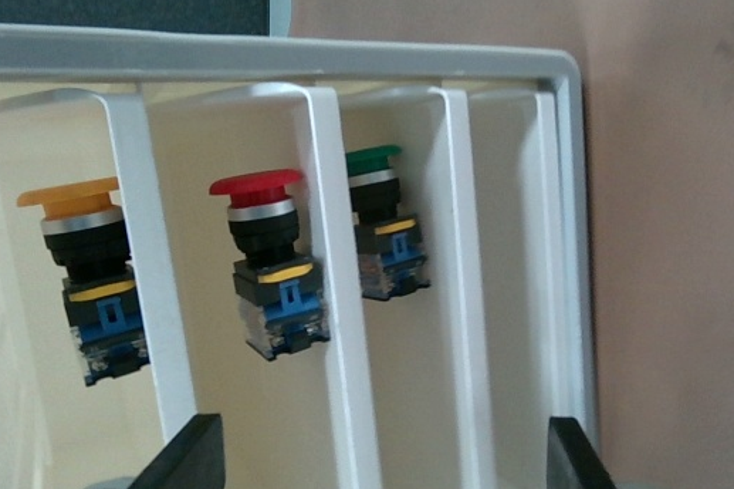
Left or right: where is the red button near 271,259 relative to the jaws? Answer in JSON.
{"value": "left"}
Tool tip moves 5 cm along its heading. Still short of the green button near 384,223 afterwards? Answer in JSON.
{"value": true}
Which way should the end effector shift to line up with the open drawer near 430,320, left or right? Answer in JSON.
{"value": "right"}
